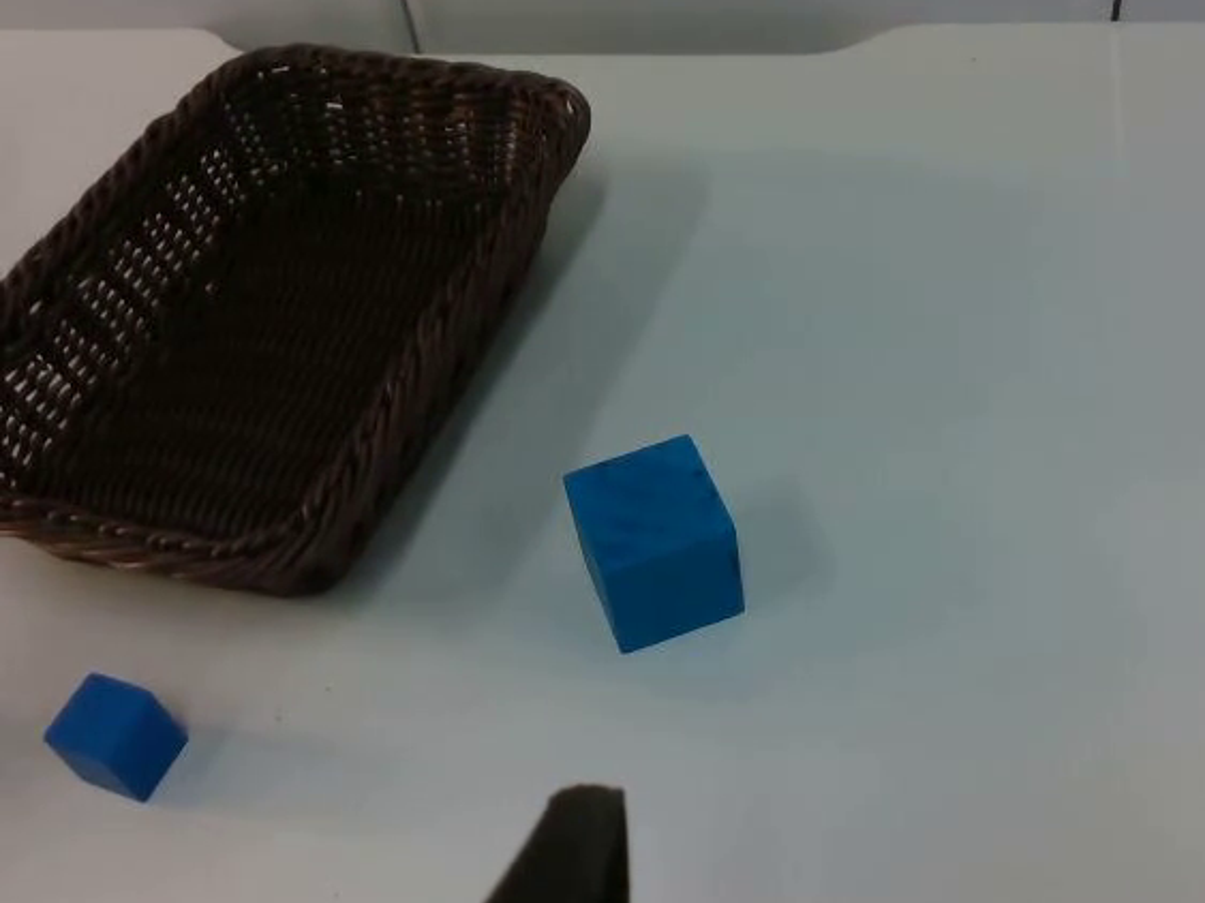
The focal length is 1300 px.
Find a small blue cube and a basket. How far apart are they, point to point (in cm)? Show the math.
Small blue cube: at (118, 735), depth: about 43.7 cm
Basket: at (461, 326), depth: about 52.3 cm
Offset across the image: about 17.9 cm
Depth offset = 52.3 - 43.7 = 8.6 cm
Total distance = sqrt(offset across the image^2 + depth offset^2) = sqrt(17.9^2 + 8.6^2) = 19.9 cm
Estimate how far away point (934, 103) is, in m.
0.678
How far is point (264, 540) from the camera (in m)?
0.454
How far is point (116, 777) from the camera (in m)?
0.440
